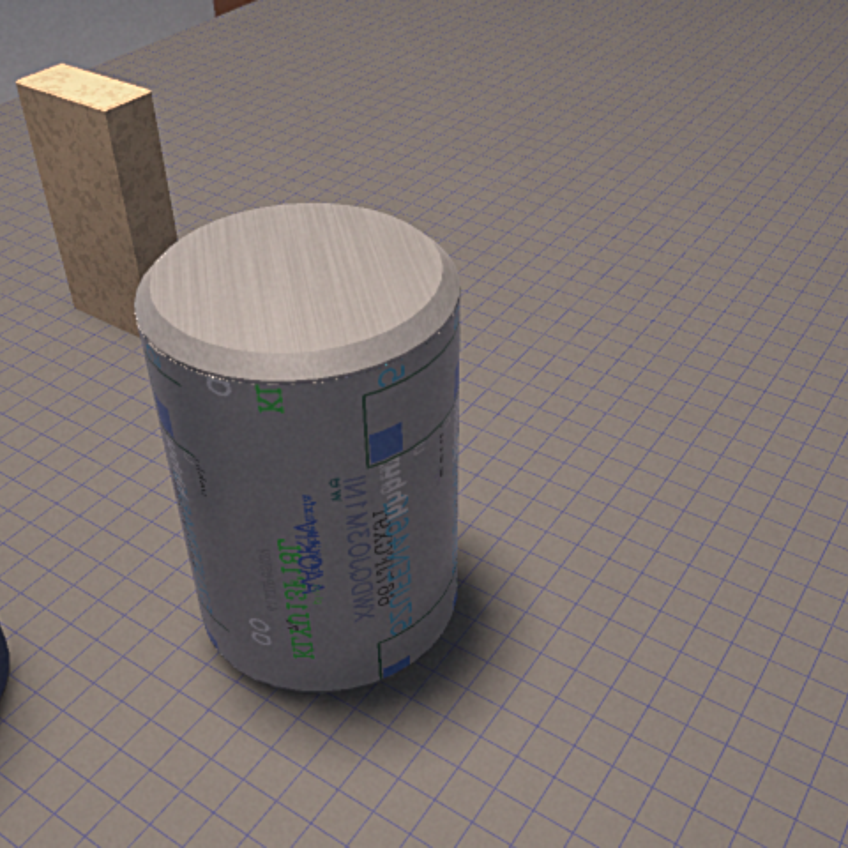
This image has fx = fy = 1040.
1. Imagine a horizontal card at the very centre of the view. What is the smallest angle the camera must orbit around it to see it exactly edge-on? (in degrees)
About 39°.
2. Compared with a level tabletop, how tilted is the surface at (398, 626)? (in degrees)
About 90°.
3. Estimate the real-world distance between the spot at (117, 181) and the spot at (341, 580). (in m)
About 0.190 m.
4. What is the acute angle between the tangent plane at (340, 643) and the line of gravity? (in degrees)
About 0°.
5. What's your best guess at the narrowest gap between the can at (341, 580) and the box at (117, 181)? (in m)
About 0.115 m.
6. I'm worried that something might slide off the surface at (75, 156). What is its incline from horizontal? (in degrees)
About 90°.
